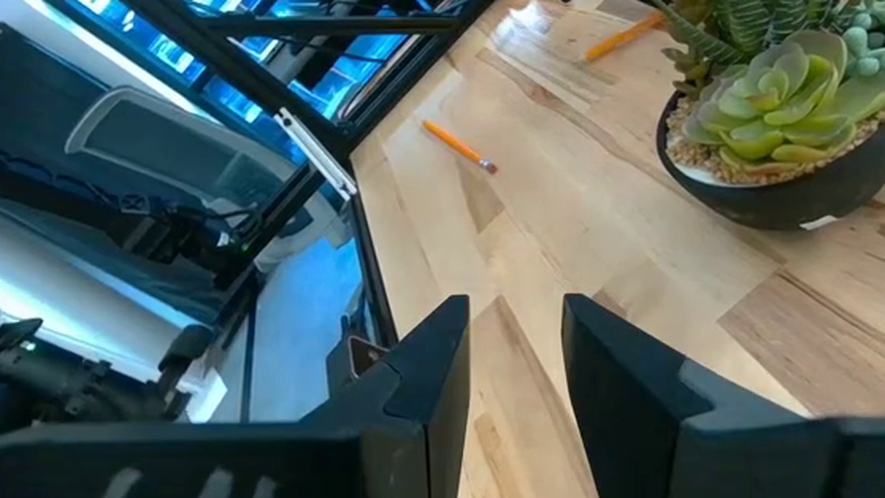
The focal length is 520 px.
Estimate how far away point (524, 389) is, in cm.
30.2
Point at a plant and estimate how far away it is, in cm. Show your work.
Pixel: (777, 113)
Endpoints: (729, 163), (846, 47)
Apparent span = sqrt((846 - 729)**2 + (163 - 47)**2) = 165 px
True span ~ 6.0 cm
Distance = focal length * true span / apparent span = 520 * 6.0 / 165 = 18.9 cm
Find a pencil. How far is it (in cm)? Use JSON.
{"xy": [465, 149], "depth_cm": 49.8}
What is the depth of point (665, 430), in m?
0.062
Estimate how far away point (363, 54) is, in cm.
85.6
